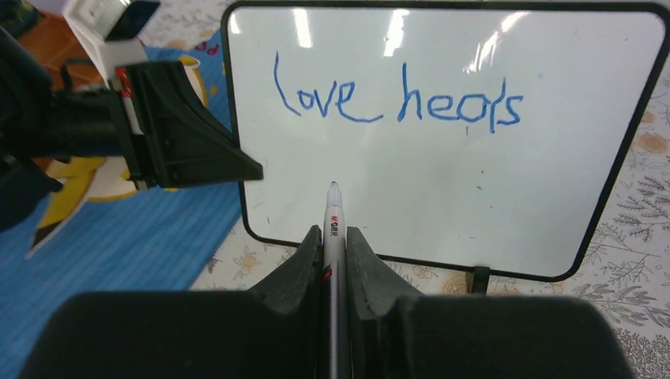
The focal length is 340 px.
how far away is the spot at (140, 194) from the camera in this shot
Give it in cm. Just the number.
38.6
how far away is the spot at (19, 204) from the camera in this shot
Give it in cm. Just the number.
27.4
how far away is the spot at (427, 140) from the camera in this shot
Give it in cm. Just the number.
26.1
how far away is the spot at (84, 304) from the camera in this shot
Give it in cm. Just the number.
3.3
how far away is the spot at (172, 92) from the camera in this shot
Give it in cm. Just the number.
27.1
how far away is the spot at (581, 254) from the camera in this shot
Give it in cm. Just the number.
27.3
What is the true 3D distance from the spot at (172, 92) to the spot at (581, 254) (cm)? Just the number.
35.3
